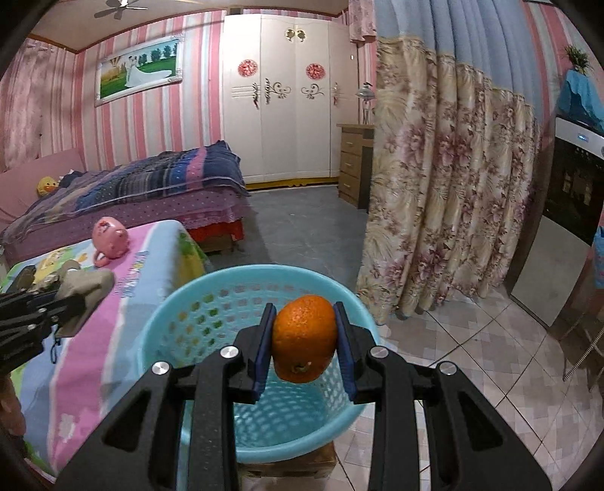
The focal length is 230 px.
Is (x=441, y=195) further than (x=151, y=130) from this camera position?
No

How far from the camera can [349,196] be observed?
210.6cm

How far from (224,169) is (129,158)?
2.393m

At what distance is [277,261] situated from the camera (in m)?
1.268

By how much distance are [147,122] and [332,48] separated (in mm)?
2456

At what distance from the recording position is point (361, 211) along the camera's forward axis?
1.945 m

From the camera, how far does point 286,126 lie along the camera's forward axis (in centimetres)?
229.4

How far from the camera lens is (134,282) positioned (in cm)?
29.7

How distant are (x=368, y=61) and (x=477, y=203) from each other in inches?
96.13

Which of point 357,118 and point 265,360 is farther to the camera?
point 357,118

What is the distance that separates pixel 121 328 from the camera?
0.220 m

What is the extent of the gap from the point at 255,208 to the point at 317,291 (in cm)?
180.8

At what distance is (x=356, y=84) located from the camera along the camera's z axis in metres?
2.260

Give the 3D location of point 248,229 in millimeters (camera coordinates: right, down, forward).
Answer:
(-393, -135, 1636)

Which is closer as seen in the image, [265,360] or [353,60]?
[265,360]

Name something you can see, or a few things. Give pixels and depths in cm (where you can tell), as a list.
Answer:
- floral curtain (446, 212): 63.9 cm
- basket (181, 306): 25.8 cm
- bed (144, 189): 95.1 cm
- mask (94, 281)

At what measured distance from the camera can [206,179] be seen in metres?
1.028

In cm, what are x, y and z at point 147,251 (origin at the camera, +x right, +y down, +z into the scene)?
(-30.2, 0.7, 37.8)
